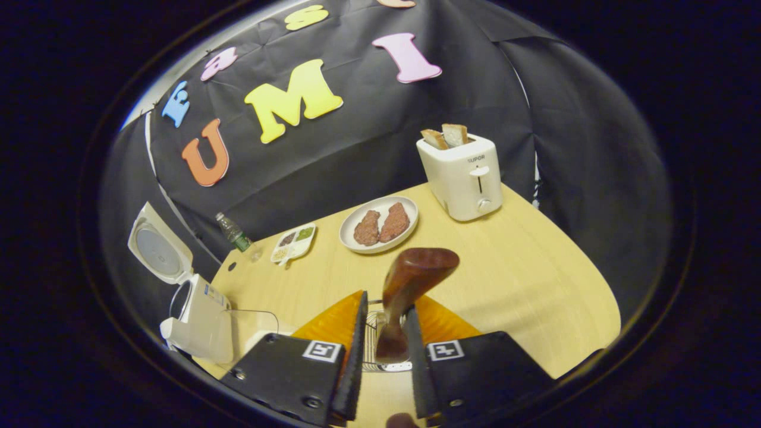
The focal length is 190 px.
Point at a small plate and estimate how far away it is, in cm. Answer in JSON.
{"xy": [381, 204], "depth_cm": 53.4}
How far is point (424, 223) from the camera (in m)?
0.423
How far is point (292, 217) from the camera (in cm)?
73.6
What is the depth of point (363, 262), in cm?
38.8
